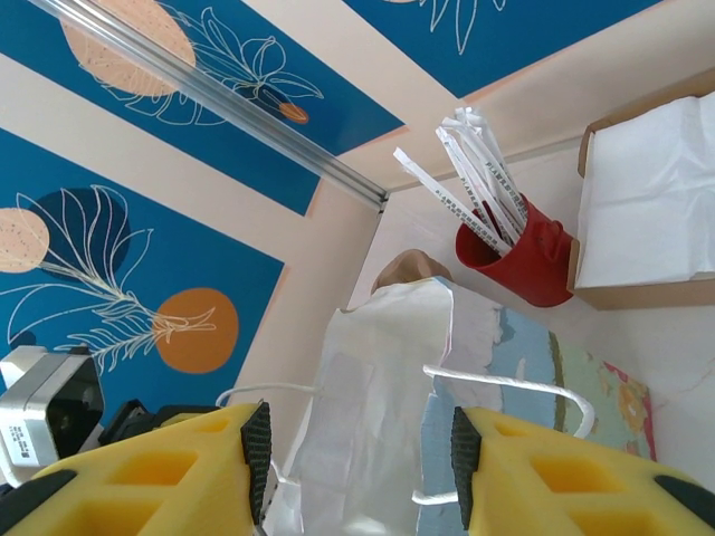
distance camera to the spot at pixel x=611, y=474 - 6.4 cm
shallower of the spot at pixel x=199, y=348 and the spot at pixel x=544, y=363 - The spot at pixel x=544, y=363
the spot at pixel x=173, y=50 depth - 77.0 cm
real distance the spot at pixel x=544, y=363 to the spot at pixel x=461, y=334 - 8.1 cm
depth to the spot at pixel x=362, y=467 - 34.3 cm
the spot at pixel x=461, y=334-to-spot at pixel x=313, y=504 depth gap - 4.1 cm
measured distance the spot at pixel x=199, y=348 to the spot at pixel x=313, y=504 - 58.1 cm
